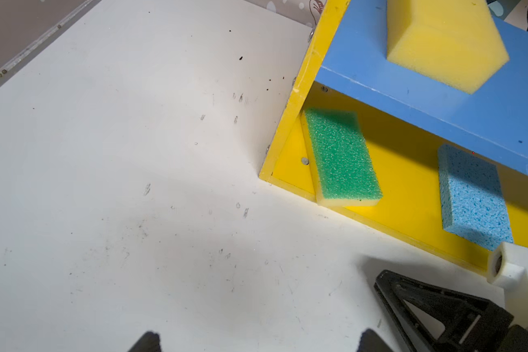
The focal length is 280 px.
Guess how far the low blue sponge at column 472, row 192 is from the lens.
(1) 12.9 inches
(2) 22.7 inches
(1) 12.9 inches
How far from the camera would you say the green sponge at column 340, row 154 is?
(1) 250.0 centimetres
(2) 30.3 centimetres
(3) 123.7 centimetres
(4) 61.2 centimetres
(2) 30.3 centimetres
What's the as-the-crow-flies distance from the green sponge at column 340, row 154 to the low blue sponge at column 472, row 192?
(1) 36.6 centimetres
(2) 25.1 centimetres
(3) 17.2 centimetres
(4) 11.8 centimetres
(3) 17.2 centimetres
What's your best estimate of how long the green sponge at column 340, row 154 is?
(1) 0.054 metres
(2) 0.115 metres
(2) 0.115 metres
